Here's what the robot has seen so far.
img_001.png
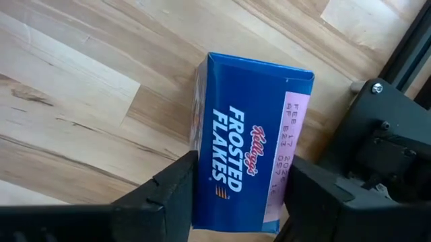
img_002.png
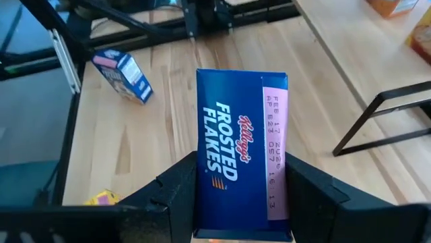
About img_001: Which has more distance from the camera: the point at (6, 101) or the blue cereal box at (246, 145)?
the point at (6, 101)
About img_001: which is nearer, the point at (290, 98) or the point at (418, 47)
the point at (290, 98)
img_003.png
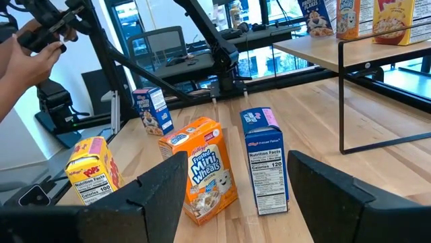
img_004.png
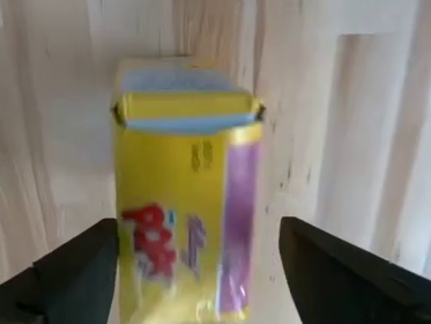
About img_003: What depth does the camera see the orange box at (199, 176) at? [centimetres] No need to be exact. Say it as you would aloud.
twenty-seven centimetres
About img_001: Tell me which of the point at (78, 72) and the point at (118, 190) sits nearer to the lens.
the point at (78, 72)
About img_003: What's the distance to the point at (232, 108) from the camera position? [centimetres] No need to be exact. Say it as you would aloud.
sixty-six centimetres
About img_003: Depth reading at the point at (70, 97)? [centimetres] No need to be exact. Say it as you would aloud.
seventy-eight centimetres
